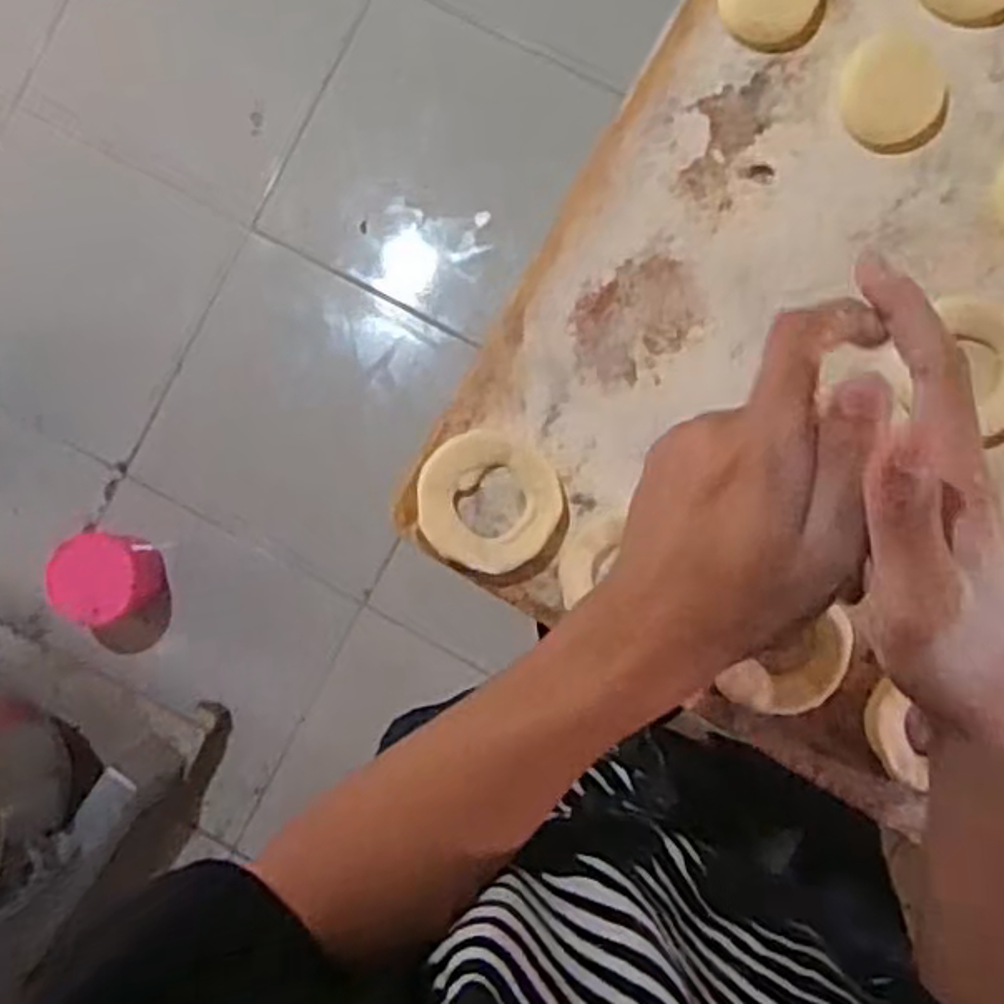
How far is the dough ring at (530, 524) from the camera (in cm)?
50.4
